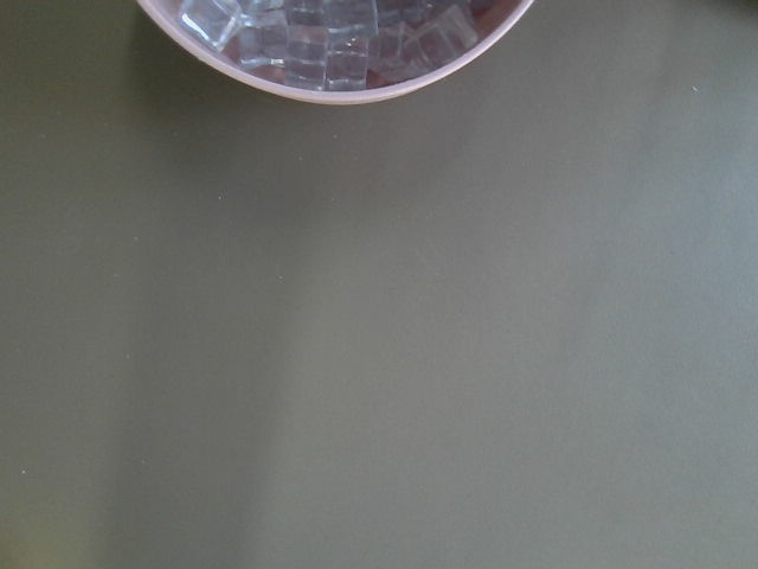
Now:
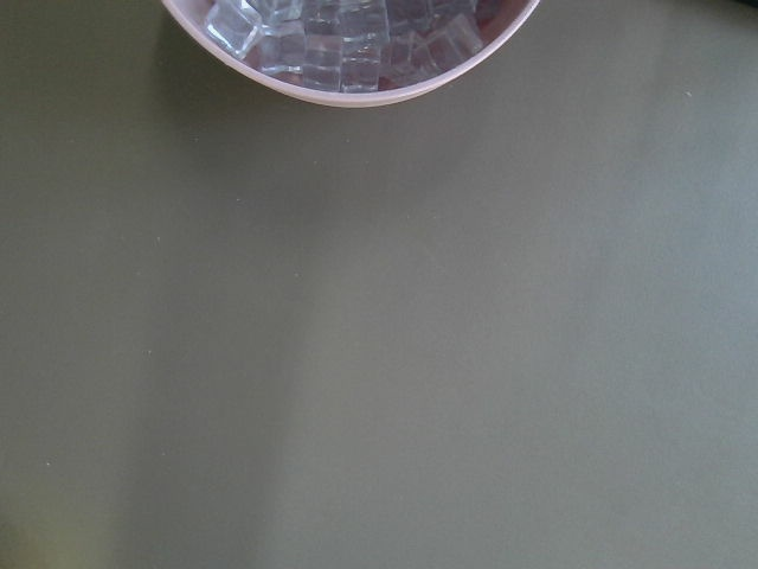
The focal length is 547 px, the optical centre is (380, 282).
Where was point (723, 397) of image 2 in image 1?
[723, 405]
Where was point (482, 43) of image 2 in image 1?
[477, 36]
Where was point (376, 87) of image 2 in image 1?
[363, 81]
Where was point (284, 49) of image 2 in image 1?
[265, 40]
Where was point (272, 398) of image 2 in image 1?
[257, 406]
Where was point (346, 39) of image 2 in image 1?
[331, 30]
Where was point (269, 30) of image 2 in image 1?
[249, 20]
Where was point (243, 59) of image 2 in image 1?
[220, 52]
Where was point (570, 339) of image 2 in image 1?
[566, 345]
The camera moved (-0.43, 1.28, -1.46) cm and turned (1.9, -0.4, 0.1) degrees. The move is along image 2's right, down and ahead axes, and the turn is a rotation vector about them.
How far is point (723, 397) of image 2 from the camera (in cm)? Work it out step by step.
In image 1: (723, 405)
Lens distortion: small
Corrected for the turn = (723, 405) rotated by (-1.9, 0.4, -0.1) degrees = (731, 424)
Shift in y = 424 - 397 = 27 px
Pixels from centre = 424 - 282 = 142 px
Depth = (focal length · move down - pixels from centre · move ahead) / shift = (547 · 1.28 - 142 · (-1.46)) / 27 = (700.16 - (-207.32)) / 27 = 907.48 / 27 = 33.6 cm
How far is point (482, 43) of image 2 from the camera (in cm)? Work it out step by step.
In image 1: (477, 36)
Lens distortion: small
Corrected for the turn = (477, 36) rotated by (-1.9, 0.4, -0.1) degrees = (479, 57)
Shift in y = 57 - 43 = 14 px
Pixels from centre = 57 - 282 = -225 px
Depth = (focal length · move down - pixels from centre · move ahead) / shift = (547 · 1.28 - (-225) · (-1.46)) / 14 = (700.16 - 328.5) / 14 = 371.66 / 14 = 26.5 cm
